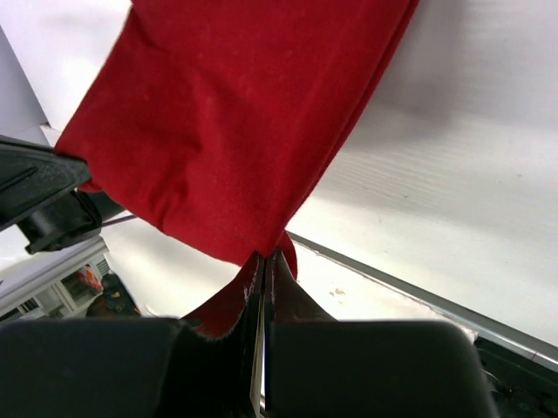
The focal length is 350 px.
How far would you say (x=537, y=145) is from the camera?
170 mm

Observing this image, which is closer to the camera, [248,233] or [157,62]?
[248,233]

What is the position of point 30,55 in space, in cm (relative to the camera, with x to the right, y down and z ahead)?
(-38.8, -24.2, 52.7)

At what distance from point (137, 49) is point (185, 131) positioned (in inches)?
3.41

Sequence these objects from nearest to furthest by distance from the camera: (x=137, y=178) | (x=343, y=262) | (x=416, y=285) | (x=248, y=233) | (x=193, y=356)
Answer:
(x=193, y=356) < (x=248, y=233) < (x=137, y=178) < (x=416, y=285) < (x=343, y=262)

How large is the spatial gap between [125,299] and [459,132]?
3.065 ft

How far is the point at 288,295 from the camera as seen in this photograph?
94 mm

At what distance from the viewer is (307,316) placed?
0.259 ft

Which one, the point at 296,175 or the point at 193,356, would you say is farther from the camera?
the point at 296,175

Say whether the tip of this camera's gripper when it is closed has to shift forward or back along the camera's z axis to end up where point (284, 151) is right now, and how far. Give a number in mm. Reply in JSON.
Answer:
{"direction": "forward", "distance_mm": 44}

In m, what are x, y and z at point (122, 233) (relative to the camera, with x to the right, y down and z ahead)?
(-0.323, 0.045, 0.701)

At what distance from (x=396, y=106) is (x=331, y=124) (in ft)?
0.17

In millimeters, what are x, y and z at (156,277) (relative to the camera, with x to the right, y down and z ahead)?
(-256, 136, 710)

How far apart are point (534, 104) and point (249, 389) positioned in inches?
7.10

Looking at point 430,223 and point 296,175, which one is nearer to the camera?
point 296,175

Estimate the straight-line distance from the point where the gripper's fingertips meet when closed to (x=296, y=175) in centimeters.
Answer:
5.2

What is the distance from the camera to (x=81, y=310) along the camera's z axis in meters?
2.35

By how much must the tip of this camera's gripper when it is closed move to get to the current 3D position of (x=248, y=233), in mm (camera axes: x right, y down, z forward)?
(-10, -9, 17)

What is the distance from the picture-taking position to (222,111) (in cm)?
22.8

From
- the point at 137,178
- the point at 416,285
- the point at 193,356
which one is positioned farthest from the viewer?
the point at 416,285

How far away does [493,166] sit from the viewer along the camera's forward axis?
0.19 metres

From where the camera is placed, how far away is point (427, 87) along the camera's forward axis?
0.618ft

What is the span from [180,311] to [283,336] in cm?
75.0

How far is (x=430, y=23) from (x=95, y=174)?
230mm

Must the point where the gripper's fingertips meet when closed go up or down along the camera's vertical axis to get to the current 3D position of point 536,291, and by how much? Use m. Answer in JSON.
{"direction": "down", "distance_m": 0.030}

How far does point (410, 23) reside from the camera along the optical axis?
7.00 inches

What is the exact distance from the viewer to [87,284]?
94.88 inches
